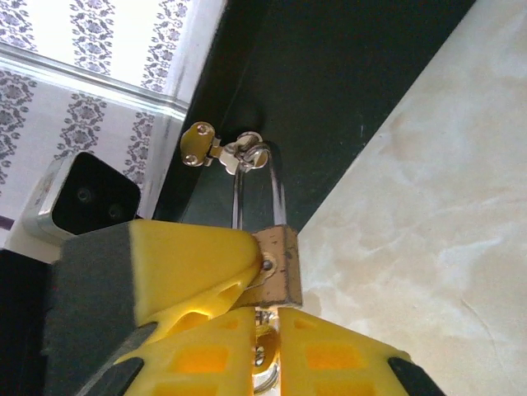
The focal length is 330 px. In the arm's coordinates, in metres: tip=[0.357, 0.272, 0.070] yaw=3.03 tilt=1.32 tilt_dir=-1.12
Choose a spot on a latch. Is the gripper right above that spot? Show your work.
Latch: pixel (239, 154)
Where the gripper would land: (265, 324)
Offset right in the picture ~ -0.015 m
Offset up in the picture ~ 0.070 m
Picture right, in the arm's axes = (cos(yaw), sin(yaw)) = (cos(3.03), sin(3.03)) = (-0.994, 0.111)
Picture up, in the arm's axes = (-sin(yaw), cos(yaw)) = (-0.111, -0.994)
Move = offset right * picture right + offset up * picture up = -0.015 * (-0.994, 0.111) + 0.070 * (-0.111, -0.994) = (0.007, -0.071) m
Target = tip + move = (0.357, 0.272) + (0.007, -0.071) = (0.364, 0.201) m
Distance to move = sqrt(0.007**2 + (-0.071)**2) = 0.071 m
Lined up (within 0.02 m)? 0.071 >= 0.02, so no
